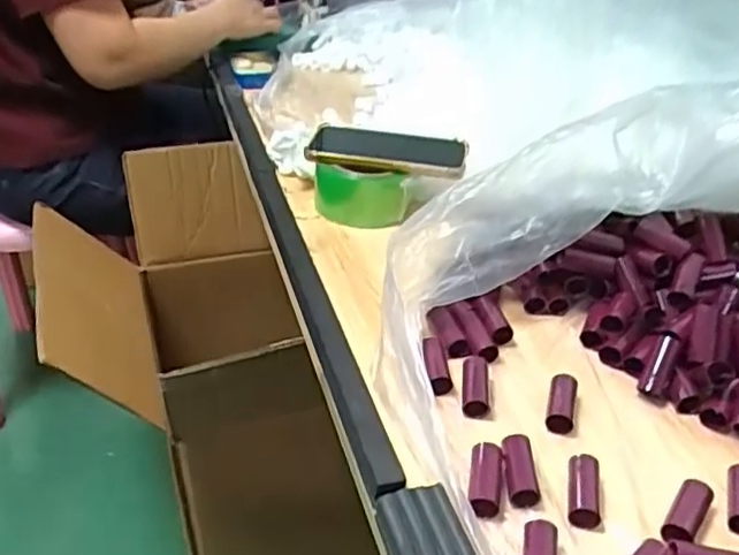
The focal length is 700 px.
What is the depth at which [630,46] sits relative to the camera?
113.0 centimetres

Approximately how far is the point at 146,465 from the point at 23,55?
669mm

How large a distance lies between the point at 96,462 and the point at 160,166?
1.802 feet

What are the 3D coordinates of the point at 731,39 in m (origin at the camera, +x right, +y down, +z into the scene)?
(0.548, -0.360, 1.054)

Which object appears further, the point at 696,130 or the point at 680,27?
the point at 680,27

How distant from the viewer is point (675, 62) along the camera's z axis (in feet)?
3.828

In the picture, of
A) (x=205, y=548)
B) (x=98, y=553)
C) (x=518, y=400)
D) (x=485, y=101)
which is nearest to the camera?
(x=518, y=400)

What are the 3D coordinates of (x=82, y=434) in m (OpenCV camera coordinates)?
(-0.506, 0.277, 1.226)

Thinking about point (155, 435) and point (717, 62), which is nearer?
point (717, 62)

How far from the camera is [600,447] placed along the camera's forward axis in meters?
0.502

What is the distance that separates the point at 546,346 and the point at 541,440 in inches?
4.39

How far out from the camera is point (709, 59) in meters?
1.099

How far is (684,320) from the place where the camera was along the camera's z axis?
58.0 centimetres

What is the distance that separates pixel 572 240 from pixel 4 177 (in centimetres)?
81.3

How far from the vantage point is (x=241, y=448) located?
0.804 m

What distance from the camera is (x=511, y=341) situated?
58.0 centimetres

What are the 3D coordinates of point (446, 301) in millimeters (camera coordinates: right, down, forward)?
(62, 19, 561)

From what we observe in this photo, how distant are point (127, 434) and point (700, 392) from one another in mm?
979

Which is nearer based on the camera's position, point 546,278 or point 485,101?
point 546,278

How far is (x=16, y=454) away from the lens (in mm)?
1215

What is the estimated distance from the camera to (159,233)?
102.4cm

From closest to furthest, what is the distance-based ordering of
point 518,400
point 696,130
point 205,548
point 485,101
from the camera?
1. point 518,400
2. point 696,130
3. point 205,548
4. point 485,101

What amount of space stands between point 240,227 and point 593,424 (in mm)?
671
